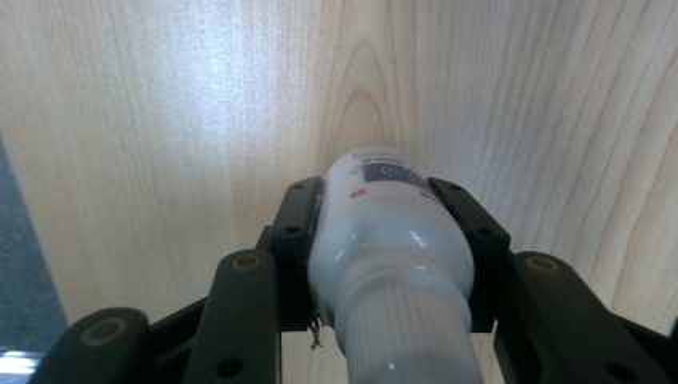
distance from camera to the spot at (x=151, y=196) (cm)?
12.8cm or so.
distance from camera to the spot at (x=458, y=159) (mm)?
That's 123mm.
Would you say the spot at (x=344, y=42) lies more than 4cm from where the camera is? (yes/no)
Yes
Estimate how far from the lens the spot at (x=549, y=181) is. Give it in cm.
The depth is 12.6cm.
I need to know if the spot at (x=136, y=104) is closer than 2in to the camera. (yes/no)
No
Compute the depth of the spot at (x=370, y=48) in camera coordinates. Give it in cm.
The camera is 10.8cm from the spot at (x=370, y=48).
